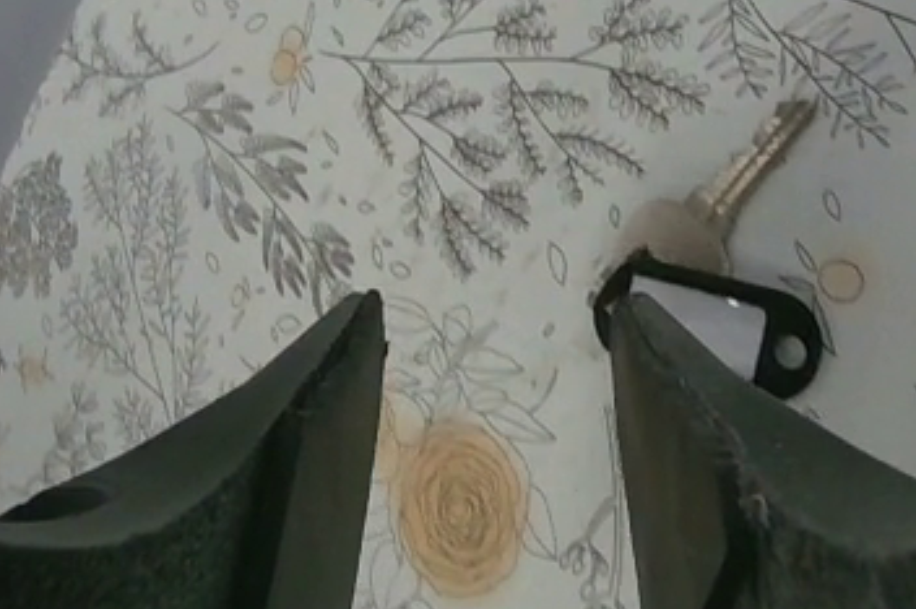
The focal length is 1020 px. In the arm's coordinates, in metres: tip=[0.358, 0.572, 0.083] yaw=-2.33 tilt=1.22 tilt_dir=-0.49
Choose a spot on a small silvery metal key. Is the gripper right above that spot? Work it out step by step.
Small silvery metal key: at (688, 232)
Spot straight below the gripper: (713, 354)
Error right in the picture ≈ -0.004 m
Error up in the picture ≈ 0.025 m
Picture right, in the arm's axes = (cos(yaw), sin(yaw)) = (cos(-2.33), sin(-2.33)) = (-0.688, -0.725)
Picture up, in the arm's axes = (-sin(yaw), cos(yaw)) = (0.725, -0.688)
Move = error right · picture right + error up · picture up = -0.004 · (-0.688, -0.725) + 0.025 · (0.725, -0.688) = (0.021, -0.014) m
Target = tip + move = (0.358, 0.572) + (0.021, -0.014) = (0.379, 0.558) m
Length of the move = √(0.021² + (-0.014)²) = 0.025 m
Lined up (within 0.02 m)? 0.025 ≥ 0.02, so no
